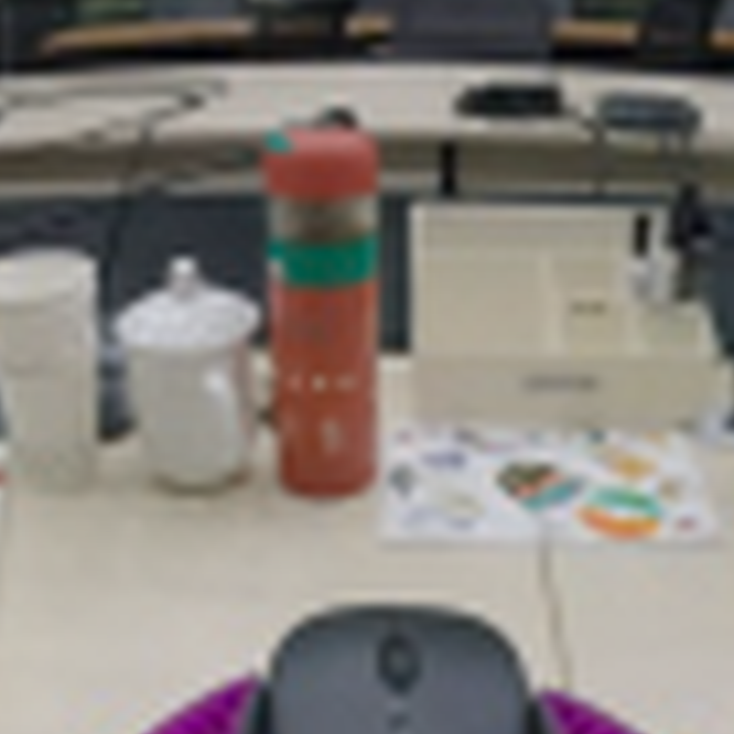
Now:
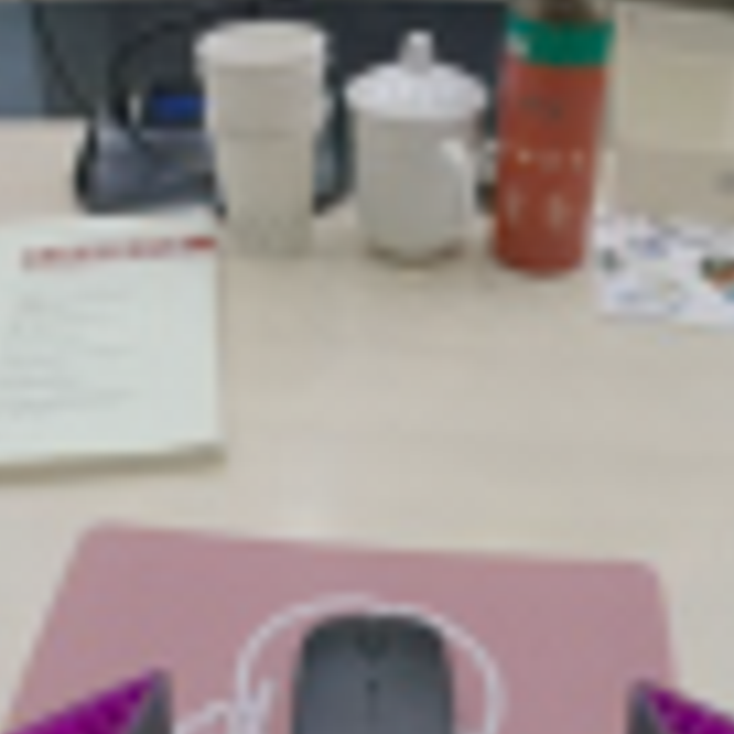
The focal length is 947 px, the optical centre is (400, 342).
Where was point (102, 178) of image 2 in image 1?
out of view
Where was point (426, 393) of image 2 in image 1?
[185, 633]
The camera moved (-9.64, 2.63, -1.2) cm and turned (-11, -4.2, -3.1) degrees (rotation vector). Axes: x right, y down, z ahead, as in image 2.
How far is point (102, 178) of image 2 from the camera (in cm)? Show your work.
Same point in image 1: out of view, so can't triangulate
Depth by eye: about 66.4 cm
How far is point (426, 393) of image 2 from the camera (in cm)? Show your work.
Same point in image 1: (185, 633)
Lens distortion: too large to triangulate
Depth by eye: about 50.7 cm
